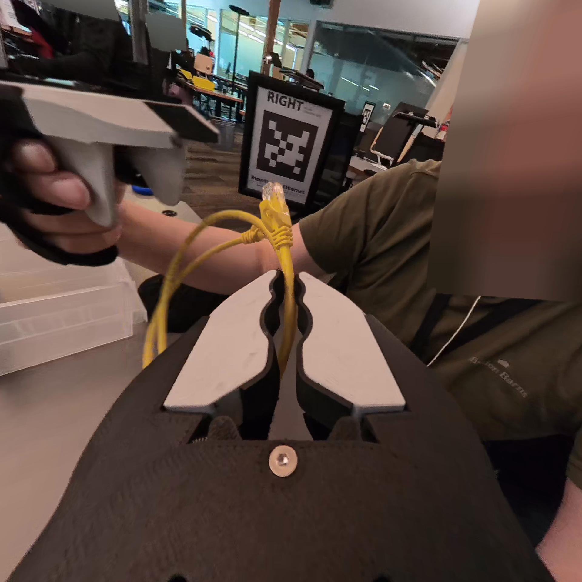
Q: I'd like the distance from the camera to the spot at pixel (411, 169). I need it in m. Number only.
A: 0.330
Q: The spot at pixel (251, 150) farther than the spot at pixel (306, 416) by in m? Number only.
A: 0.410
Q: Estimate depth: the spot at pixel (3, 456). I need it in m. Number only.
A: 0.213
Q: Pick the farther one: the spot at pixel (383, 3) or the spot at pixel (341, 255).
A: spot at pixel (383, 3)
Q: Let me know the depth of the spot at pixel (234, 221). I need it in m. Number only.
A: 2.124
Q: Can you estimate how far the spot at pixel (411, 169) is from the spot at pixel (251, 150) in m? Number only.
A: 0.536
